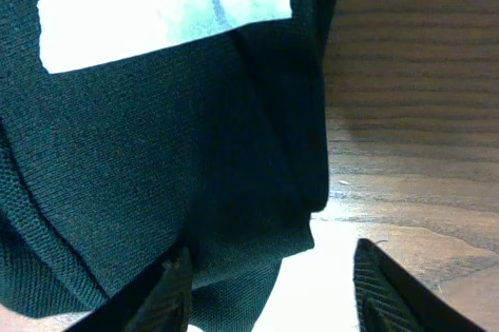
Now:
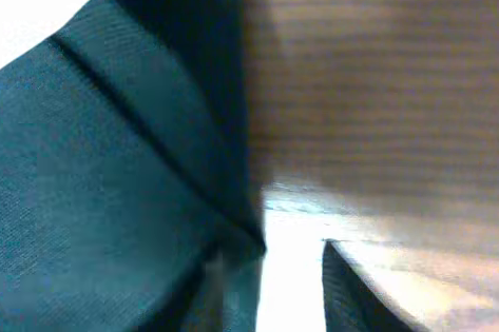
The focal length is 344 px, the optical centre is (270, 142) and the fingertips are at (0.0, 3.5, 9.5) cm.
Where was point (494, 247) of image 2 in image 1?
[487, 205]
